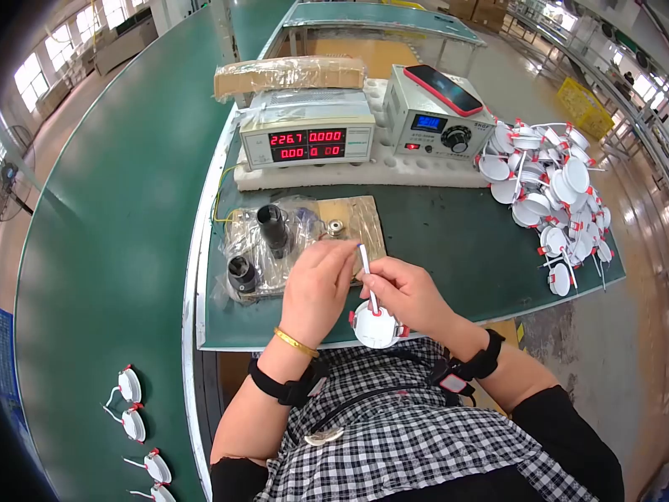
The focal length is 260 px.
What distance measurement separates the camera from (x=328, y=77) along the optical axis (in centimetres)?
40.0

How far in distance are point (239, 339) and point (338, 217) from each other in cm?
27.1

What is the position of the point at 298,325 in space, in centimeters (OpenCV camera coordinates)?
(-4.2, 8.4, 28.3)

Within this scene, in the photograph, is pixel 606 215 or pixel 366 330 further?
pixel 606 215

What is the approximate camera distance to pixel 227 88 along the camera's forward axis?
39.8 centimetres

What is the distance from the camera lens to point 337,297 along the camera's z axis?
0.292 m

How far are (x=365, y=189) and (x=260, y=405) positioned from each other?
41.2cm

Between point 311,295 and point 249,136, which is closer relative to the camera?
point 311,295

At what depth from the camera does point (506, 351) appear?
0.825ft

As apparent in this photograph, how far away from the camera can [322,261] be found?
11.24 inches

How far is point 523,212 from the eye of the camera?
46.0cm

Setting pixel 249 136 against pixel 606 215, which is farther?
pixel 606 215

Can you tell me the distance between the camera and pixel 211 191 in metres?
0.501

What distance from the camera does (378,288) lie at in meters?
0.295

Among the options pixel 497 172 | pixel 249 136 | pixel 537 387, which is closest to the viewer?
pixel 537 387

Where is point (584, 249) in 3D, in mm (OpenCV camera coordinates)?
(607, -5, 402)

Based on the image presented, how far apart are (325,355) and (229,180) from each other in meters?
0.420

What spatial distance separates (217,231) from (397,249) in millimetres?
340

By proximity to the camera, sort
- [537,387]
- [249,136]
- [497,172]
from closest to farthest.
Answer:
[537,387], [249,136], [497,172]

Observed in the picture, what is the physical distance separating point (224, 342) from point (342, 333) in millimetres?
200

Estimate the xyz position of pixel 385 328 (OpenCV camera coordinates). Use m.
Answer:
(0.067, 0.105, 0.330)

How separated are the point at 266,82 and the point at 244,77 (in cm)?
5.1

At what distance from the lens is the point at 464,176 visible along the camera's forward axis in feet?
1.631
